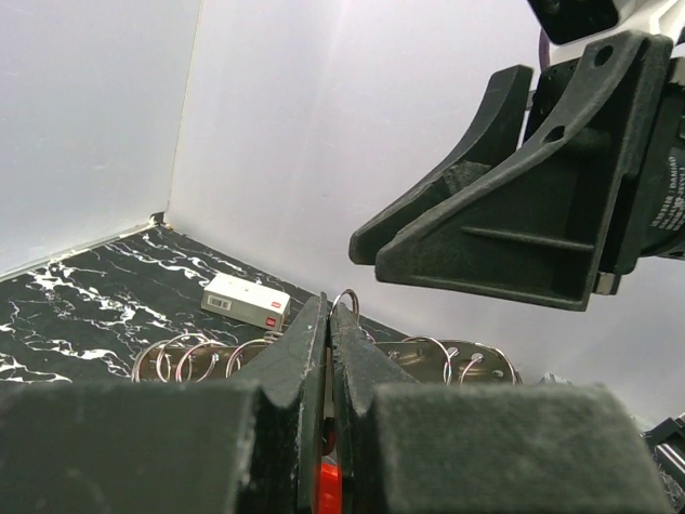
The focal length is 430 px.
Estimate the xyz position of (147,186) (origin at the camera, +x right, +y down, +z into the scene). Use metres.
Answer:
(-0.348, -0.126, 0.748)

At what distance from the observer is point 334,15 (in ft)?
2.04

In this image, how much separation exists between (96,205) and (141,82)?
0.20 m

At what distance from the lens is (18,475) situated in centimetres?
2.9

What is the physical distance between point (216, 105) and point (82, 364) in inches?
18.76

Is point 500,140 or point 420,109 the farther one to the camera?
point 420,109

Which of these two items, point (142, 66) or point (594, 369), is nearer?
point (142, 66)

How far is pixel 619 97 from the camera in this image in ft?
0.51

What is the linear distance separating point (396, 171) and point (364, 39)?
197 mm

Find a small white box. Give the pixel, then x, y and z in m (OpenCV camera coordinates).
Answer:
(246,300), at (-0.131, 0.059, 0.573)

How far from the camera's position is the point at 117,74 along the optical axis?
594mm

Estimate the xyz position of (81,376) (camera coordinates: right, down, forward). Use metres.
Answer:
(-0.264, 0.120, 0.418)

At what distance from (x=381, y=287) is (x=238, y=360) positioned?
12.29 inches

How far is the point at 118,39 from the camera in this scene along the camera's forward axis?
0.57m

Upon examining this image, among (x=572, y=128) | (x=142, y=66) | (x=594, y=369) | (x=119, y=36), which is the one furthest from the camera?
(x=594, y=369)

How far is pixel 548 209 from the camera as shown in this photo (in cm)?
16.7

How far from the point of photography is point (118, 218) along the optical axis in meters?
0.71

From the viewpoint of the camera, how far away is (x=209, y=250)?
2.410ft
